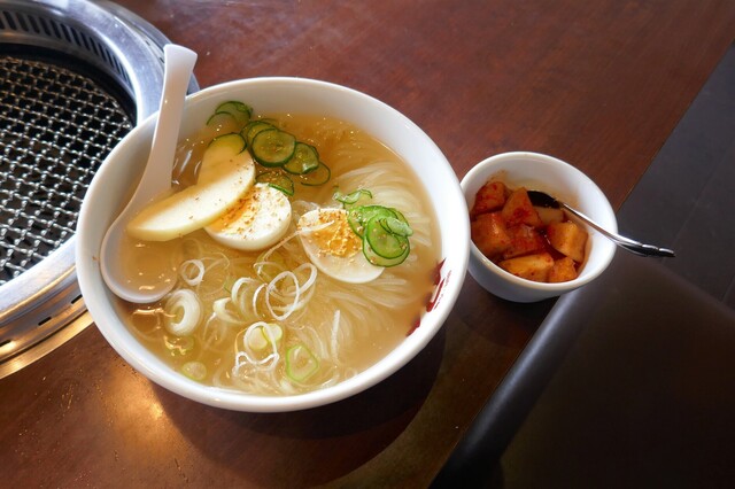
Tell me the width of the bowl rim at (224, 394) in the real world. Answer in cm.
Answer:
18.3
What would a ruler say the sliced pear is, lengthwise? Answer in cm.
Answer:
7.9
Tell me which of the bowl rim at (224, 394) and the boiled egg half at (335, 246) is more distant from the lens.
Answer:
boiled egg half
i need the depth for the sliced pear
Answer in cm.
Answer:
41.6
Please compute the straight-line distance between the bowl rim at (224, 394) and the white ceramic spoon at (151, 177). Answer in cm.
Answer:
13.9
